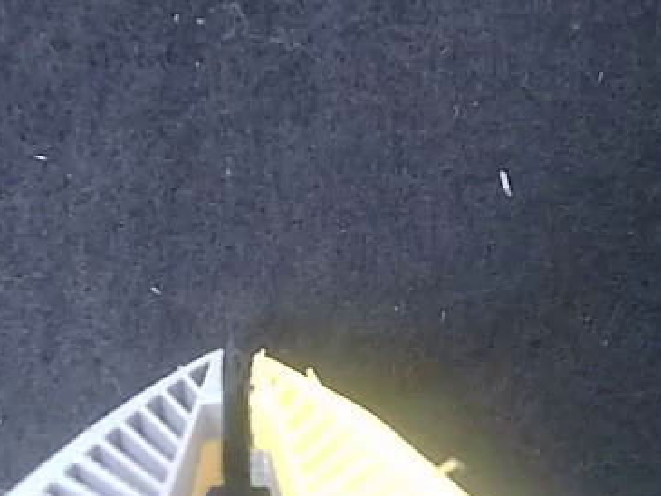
distance from camera to the spot at (220, 102): 5.5 in.
the spot at (457, 190) depth (from camera): 5.5 in.
depth to the spot at (629, 33): 5.6 in.
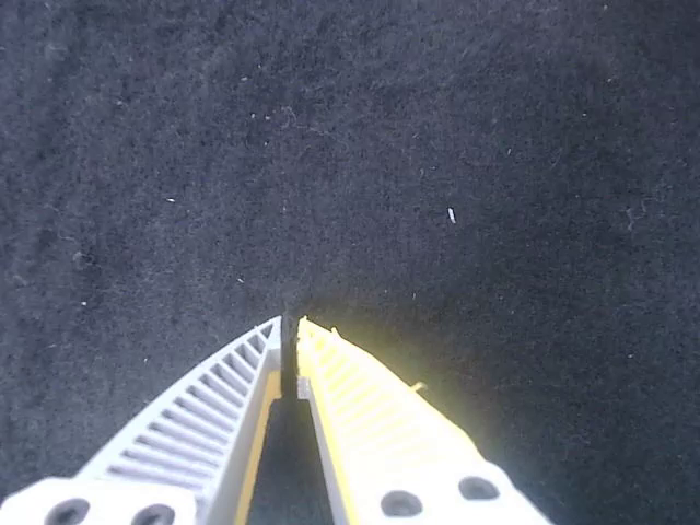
distance from camera to the spot at (220, 62): 5.6 in.
the spot at (457, 140) depth (from camera): 5.6 in.
depth to the spot at (120, 97): 5.6 in.
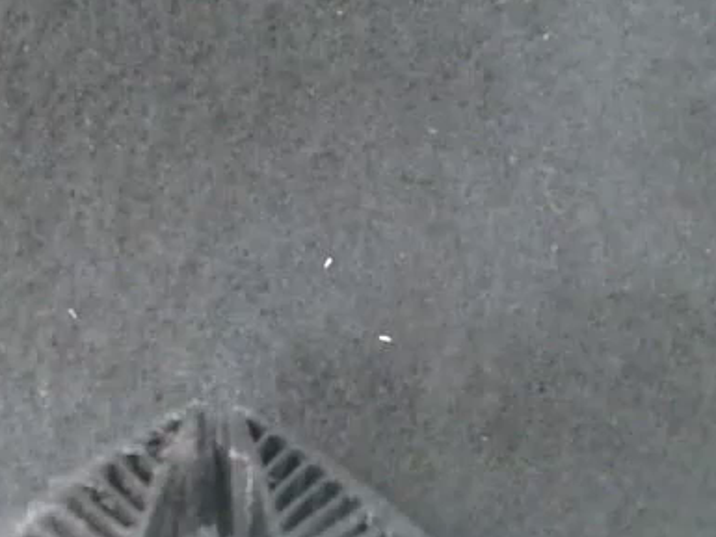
distance from camera to the spot at (207, 301): 6.0 in.
the spot at (426, 313) depth (from camera): 6.2 in.
depth to the spot at (450, 194): 6.4 in.
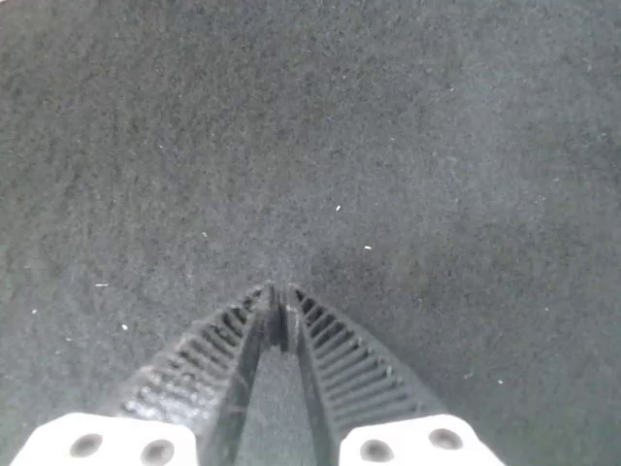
distance from camera to the spot at (278, 68): 6.1 in.
the spot at (91, 337) depth (from camera): 5.8 in.
depth to the spot at (49, 16): 6.2 in.
